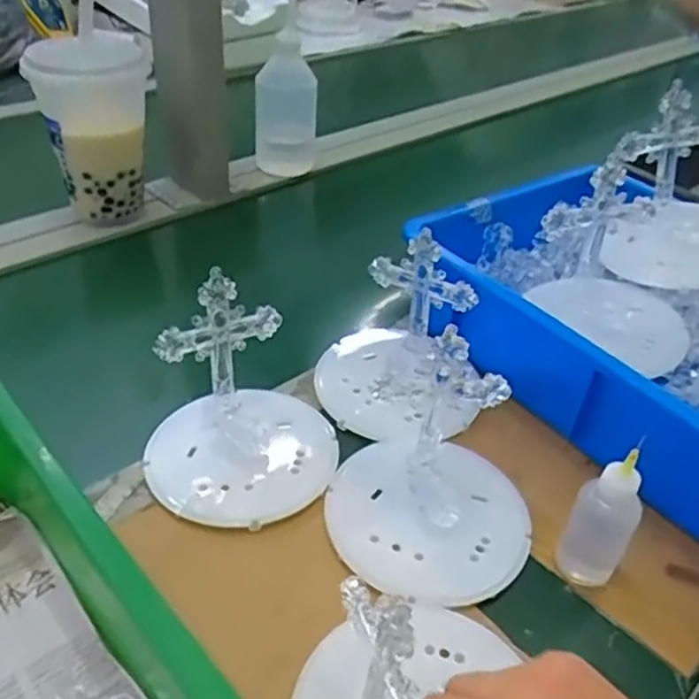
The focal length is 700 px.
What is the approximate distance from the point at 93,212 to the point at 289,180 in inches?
9.83

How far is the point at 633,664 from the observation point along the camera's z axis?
0.389 m

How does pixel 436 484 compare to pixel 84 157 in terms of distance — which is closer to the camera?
pixel 436 484

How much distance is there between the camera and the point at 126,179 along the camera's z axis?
2.340 ft

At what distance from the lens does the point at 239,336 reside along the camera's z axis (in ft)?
1.531

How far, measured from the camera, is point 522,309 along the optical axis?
491mm

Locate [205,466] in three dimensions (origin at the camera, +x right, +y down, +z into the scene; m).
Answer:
(-0.095, 0.078, 0.463)

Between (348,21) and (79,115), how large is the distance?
1051 mm

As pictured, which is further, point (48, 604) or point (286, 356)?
point (286, 356)

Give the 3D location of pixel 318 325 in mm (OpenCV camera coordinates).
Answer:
(-44, -35, 1013)

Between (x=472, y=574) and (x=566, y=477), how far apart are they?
12.9cm

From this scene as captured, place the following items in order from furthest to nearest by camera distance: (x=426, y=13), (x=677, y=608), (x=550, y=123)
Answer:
(x=426, y=13)
(x=550, y=123)
(x=677, y=608)

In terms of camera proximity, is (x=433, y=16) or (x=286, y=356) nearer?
(x=286, y=356)

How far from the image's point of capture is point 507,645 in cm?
38.6

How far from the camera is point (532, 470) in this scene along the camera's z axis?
1.673 feet

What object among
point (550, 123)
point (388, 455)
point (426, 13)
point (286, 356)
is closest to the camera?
point (388, 455)

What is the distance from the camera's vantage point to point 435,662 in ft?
1.219

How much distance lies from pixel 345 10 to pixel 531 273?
1.149 metres

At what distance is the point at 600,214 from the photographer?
0.517 meters

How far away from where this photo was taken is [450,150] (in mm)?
1122

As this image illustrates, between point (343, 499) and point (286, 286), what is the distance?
1.861 feet

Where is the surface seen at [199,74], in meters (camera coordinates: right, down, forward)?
(-0.156, -0.285, 0.724)

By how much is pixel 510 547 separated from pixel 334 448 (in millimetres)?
135
